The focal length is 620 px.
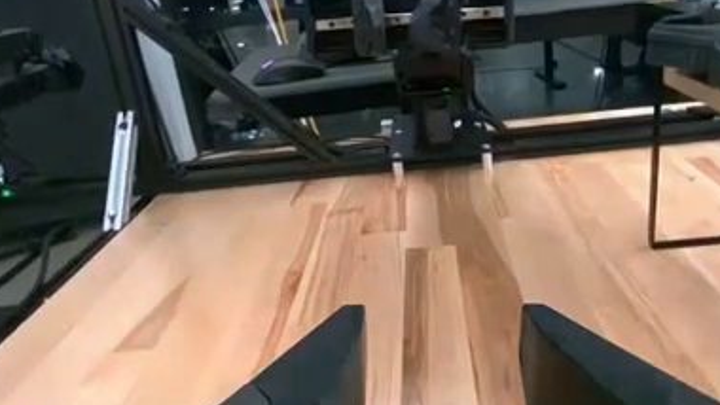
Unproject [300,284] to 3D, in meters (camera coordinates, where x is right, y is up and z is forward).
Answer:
(-0.049, -0.069, 0.514)

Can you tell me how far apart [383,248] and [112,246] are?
29.3 cm

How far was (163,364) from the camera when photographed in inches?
16.89

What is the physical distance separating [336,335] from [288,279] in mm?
440

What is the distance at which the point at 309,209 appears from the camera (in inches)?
26.56

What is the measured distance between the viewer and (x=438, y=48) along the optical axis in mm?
552

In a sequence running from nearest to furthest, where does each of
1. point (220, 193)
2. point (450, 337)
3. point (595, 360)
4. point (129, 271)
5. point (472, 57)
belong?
1. point (595, 360)
2. point (450, 337)
3. point (129, 271)
4. point (472, 57)
5. point (220, 193)

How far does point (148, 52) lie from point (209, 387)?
1.614 ft

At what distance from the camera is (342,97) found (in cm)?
104.6

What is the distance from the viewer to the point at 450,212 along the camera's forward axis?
0.617 metres

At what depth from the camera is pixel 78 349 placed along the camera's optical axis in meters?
0.464

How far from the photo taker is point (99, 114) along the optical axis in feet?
2.561

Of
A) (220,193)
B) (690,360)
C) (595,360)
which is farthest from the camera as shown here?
(220,193)

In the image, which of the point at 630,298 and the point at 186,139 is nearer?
the point at 630,298

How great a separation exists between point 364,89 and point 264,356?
68.9cm

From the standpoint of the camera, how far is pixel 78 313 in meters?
0.517

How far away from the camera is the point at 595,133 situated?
29.77 inches

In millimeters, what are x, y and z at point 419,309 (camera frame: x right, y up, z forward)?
(45, -79, 450)

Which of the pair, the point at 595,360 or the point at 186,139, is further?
the point at 186,139

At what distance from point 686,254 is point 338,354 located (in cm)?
46.8

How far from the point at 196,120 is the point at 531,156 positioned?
42.8 cm

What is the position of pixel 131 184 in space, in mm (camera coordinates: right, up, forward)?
(-268, 21, 741)

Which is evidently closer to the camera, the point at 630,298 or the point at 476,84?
the point at 630,298
